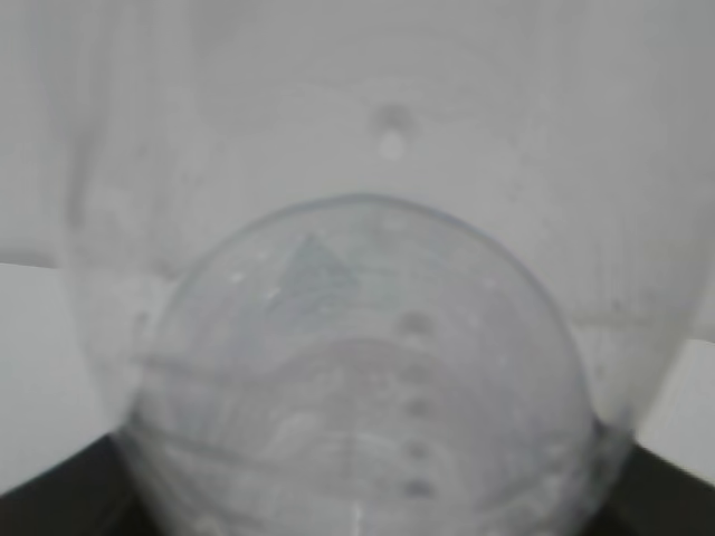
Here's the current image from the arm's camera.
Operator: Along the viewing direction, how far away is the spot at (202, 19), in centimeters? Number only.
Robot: 39.6
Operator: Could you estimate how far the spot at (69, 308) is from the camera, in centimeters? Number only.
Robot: 46.4
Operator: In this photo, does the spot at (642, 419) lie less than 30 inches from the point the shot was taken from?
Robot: yes
